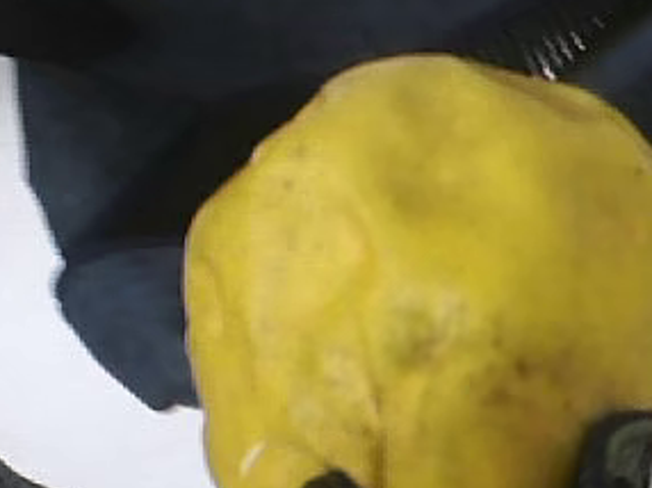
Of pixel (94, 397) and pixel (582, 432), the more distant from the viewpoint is pixel (94, 397).
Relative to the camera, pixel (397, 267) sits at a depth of 0.11 m.
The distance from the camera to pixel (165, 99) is 0.31 m.
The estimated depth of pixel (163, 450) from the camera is 0.44 m.
